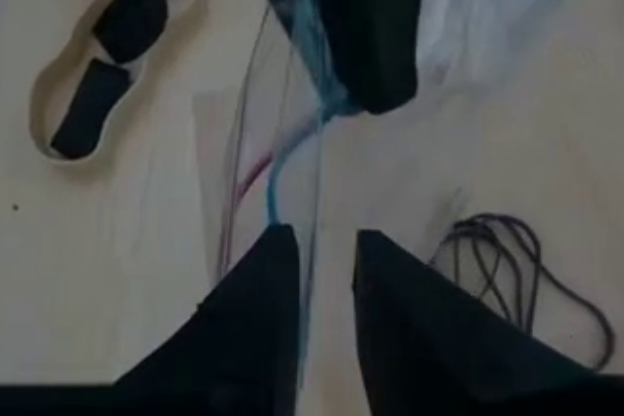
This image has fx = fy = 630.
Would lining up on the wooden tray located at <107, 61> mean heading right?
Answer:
No.
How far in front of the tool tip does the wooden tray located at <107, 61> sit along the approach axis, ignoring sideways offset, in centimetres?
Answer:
23.3
